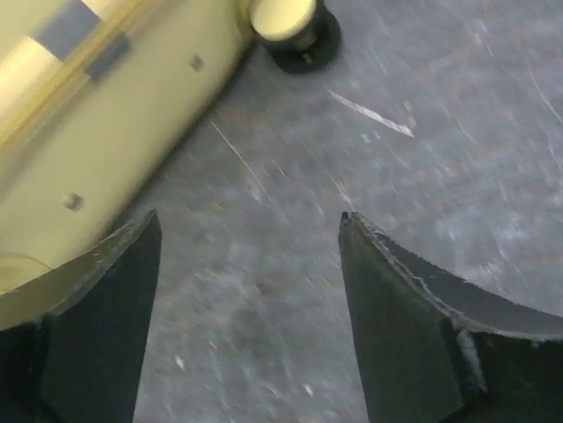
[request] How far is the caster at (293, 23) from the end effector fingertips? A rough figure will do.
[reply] about 21 centimeters
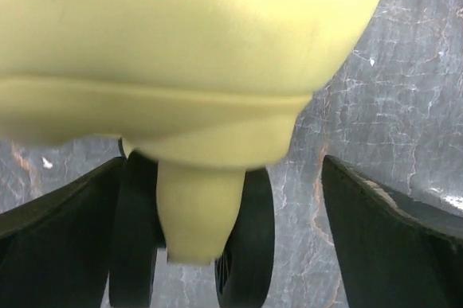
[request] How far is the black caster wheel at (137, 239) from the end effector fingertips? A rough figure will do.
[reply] about 6 centimeters
